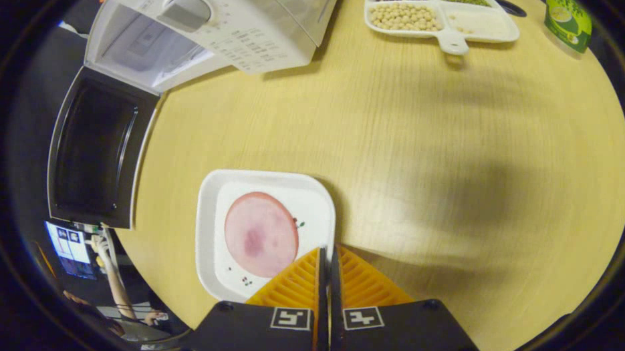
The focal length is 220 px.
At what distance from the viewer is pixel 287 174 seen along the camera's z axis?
0.155 m

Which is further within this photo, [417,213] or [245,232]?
[245,232]

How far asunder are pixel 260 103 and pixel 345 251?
7.11 inches

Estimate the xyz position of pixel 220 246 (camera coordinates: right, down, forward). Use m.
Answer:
(-0.097, 0.086, 0.200)

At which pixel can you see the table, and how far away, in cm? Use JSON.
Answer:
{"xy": [426, 141], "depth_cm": 13.0}

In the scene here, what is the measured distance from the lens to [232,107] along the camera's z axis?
0.766ft

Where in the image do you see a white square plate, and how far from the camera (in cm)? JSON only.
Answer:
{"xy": [226, 188], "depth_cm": 20.5}

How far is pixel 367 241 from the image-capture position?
0.140 metres

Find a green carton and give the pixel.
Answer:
(567, 21)

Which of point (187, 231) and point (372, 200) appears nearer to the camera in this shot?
point (372, 200)

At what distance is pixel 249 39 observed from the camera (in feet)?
0.430

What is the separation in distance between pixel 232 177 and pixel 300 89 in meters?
0.114

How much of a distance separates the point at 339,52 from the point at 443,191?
16.9 centimetres

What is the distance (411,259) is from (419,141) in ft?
0.300

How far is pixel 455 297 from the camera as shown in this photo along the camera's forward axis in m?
0.101

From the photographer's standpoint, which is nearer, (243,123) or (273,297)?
(273,297)

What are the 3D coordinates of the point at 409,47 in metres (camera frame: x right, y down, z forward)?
(0.084, -0.128, 0.141)

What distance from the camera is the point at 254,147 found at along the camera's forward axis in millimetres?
203

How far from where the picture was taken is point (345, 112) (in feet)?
0.532

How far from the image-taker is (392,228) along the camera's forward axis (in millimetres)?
133
